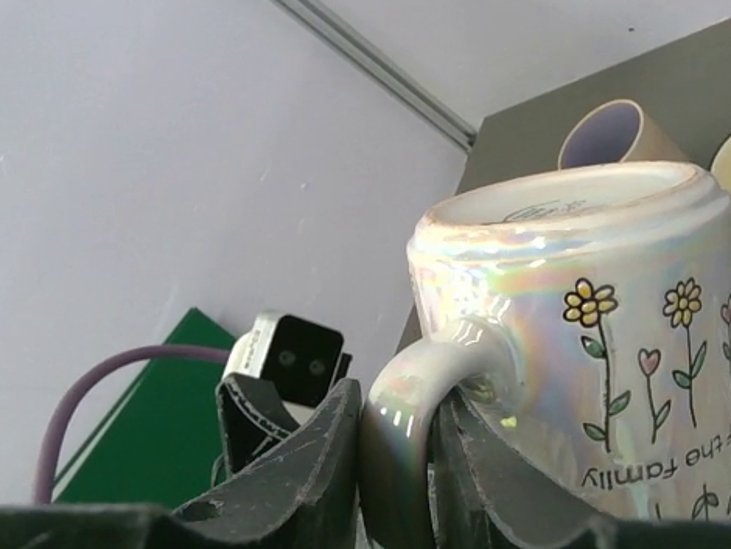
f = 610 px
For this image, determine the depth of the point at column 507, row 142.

0.863 m

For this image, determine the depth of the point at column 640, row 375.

0.140 m

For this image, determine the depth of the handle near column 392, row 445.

0.124 m

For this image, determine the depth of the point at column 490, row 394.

0.144 m

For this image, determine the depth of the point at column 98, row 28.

0.740 m

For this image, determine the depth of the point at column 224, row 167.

0.802 m

